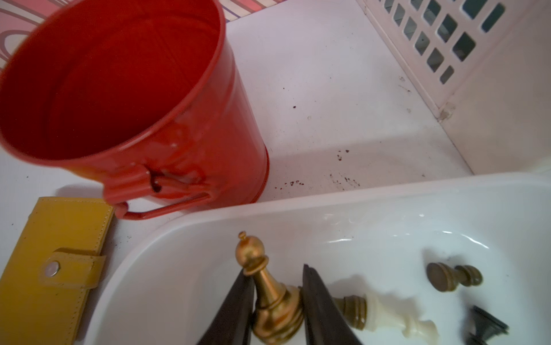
Which way should the gripper move sideways to back away from the black pawn @ (490, 327), right or left, from the camera's view?
Answer: Left
After a horizontal flip of the picture, would the brass-gold pawn @ (278, 316) sit further to the right or left than the black pawn @ (490, 327)?
Answer: Right
If you guide a person sharing the camera's view toward the red bucket @ (173, 141) by clock directions, with 12 straight ahead, is it closer to 9 o'clock or 3 o'clock?
Answer: 9 o'clock
